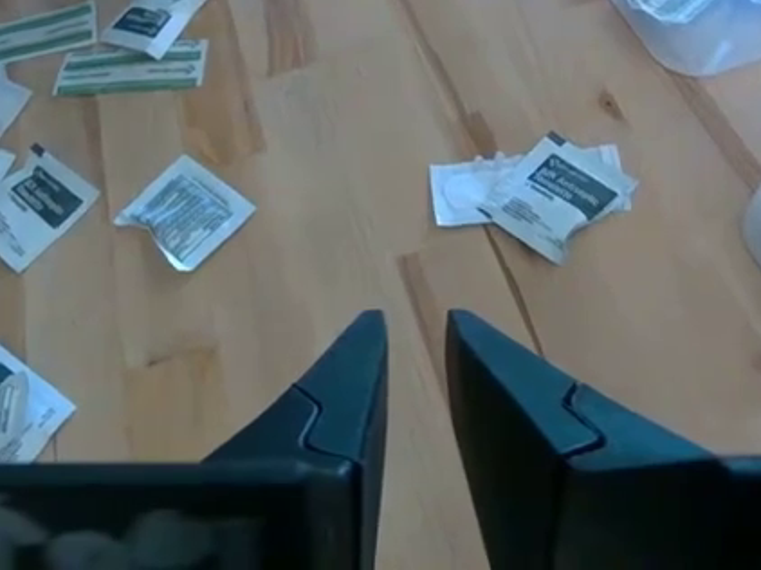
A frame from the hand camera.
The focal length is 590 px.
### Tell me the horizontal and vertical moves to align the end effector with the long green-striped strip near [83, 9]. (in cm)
19.2 to the left / 6.3 up

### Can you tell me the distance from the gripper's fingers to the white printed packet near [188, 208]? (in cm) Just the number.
21.4

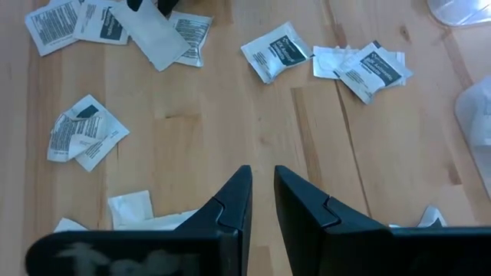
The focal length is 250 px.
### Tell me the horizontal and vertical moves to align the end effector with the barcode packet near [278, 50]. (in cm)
2.3 to the right / 4.8 up

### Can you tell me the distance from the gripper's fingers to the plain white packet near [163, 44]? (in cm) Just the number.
20.0

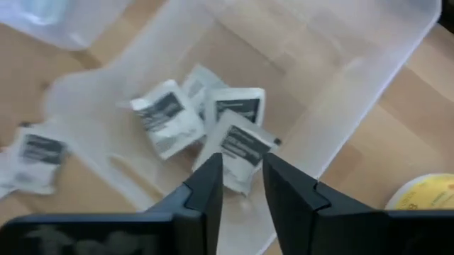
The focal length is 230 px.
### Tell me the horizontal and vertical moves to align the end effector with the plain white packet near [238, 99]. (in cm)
0.1 to the left / 1.1 up

